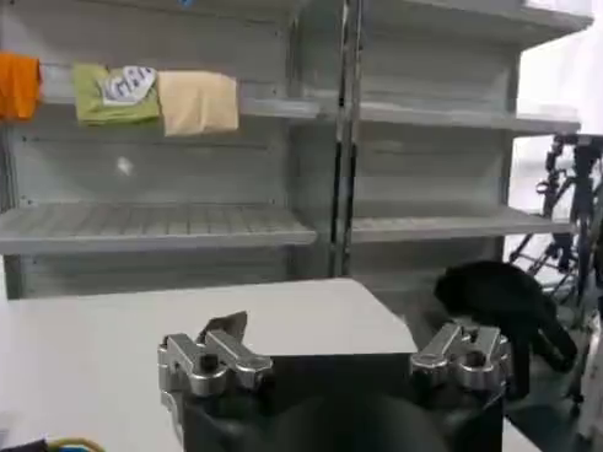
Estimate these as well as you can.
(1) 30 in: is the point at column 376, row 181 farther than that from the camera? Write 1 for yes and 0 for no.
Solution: 1
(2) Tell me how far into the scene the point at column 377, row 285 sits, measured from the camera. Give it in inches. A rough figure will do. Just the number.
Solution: 64
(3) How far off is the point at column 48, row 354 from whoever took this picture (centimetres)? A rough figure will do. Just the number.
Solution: 41
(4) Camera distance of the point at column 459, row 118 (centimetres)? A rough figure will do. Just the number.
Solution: 128
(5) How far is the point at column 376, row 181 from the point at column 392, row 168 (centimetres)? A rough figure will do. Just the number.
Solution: 9
